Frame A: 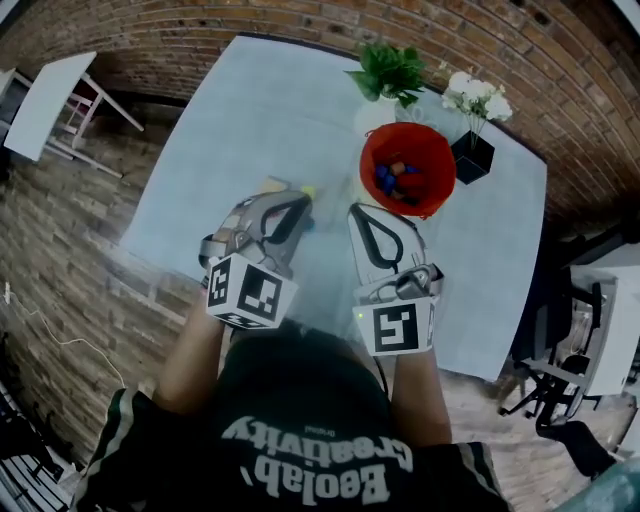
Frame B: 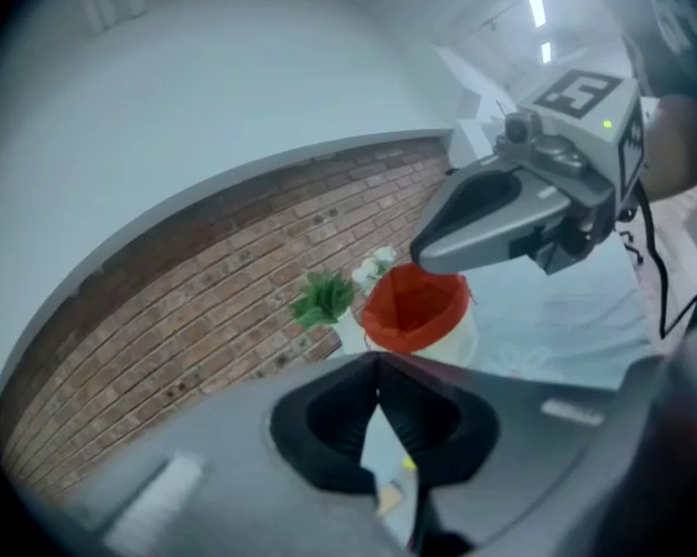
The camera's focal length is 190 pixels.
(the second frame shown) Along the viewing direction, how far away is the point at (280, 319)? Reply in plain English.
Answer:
Maybe 63.7 centimeters.
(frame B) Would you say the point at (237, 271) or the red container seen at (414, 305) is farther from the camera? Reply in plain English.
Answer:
The farther one is the point at (237, 271).
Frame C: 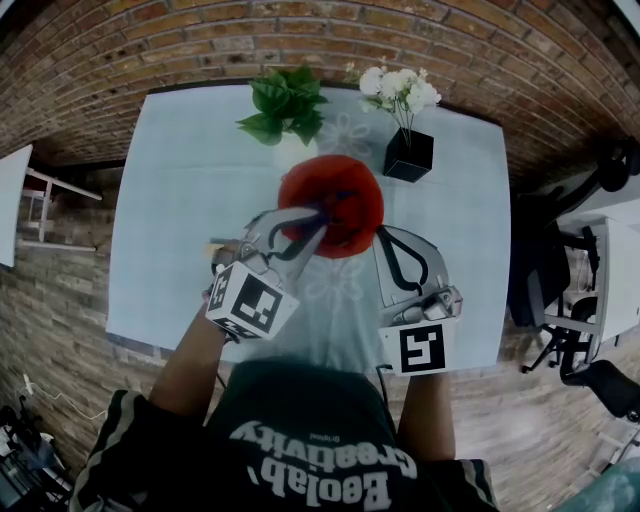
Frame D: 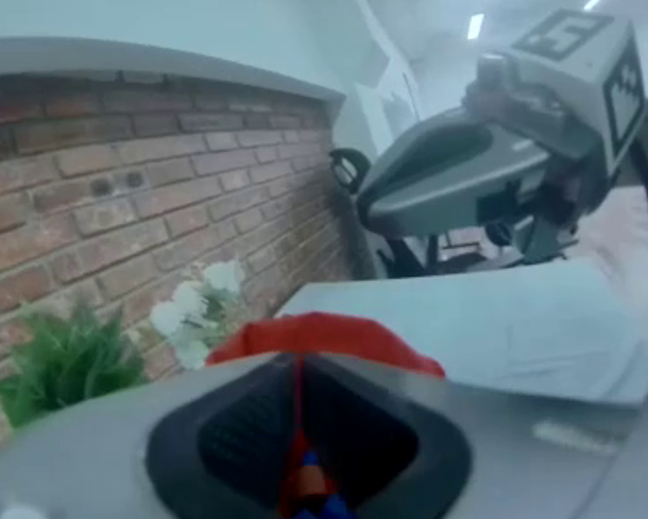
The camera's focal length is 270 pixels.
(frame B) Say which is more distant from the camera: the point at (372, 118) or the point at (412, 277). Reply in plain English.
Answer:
It's the point at (372, 118).
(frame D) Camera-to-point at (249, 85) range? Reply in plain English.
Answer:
Looks like 76.9 centimeters.
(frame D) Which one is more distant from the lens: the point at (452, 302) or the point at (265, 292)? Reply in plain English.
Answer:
The point at (265, 292) is the more distant one.
